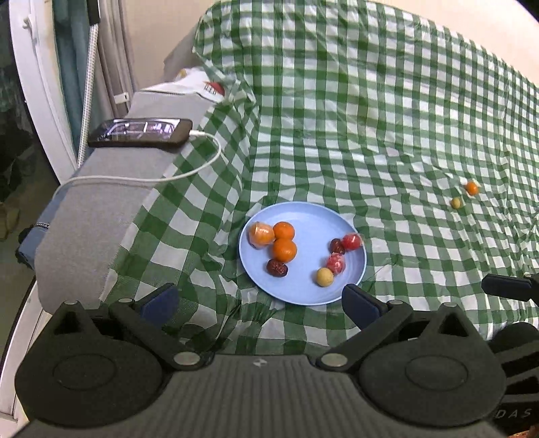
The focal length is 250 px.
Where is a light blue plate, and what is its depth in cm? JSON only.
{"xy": [317, 224], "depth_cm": 43.7}
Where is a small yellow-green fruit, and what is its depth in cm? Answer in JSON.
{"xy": [324, 276], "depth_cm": 35.0}
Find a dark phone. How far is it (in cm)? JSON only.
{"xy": [131, 132], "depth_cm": 32.3}
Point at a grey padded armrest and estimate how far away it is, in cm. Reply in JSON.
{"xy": [75, 254], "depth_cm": 19.5}
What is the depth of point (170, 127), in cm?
34.3
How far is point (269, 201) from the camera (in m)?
0.465
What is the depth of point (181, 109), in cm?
41.6
